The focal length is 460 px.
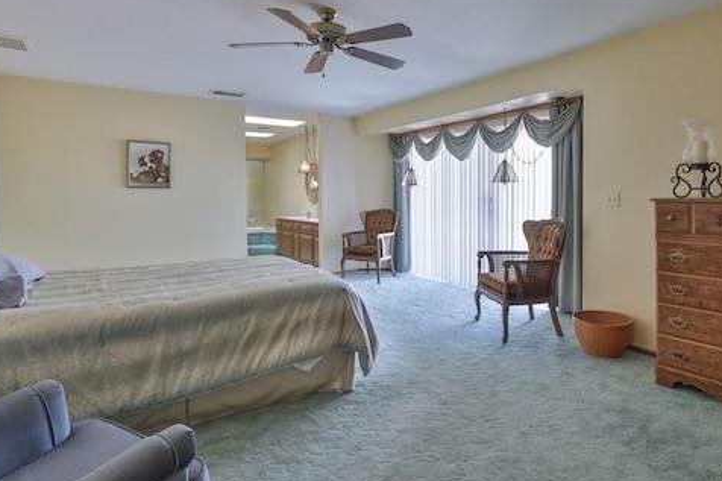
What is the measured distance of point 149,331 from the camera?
95.4 inches

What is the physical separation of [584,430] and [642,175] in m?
2.09

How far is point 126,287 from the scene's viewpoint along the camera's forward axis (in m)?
2.99

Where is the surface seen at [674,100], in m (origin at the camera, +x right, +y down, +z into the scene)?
(2.29, -1.02, 3.15)

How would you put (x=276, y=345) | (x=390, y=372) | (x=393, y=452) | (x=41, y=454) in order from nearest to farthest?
1. (x=41, y=454)
2. (x=393, y=452)
3. (x=276, y=345)
4. (x=390, y=372)

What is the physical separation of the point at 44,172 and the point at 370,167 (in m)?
4.15

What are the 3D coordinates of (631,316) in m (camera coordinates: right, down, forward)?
(2.19, 0.61, 3.54)

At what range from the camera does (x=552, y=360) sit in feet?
11.0

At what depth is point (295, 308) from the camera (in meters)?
2.81

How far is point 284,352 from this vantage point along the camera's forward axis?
2.74 m

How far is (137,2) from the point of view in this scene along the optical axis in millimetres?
2996

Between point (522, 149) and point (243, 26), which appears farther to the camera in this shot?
point (522, 149)

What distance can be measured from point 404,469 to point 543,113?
3.75 meters

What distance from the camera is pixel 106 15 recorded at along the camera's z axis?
3239 mm

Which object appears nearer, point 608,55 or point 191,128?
point 608,55

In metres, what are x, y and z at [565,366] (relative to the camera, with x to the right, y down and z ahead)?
(1.49, 0.92, 3.24)

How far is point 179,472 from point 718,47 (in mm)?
3849

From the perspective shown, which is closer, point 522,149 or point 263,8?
point 263,8

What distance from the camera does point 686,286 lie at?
2.72 m

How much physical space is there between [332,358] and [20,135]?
14.3 ft

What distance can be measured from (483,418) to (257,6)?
9.59 ft

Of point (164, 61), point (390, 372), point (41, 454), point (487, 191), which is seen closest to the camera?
point (41, 454)

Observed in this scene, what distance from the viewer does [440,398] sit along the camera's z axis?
9.25ft
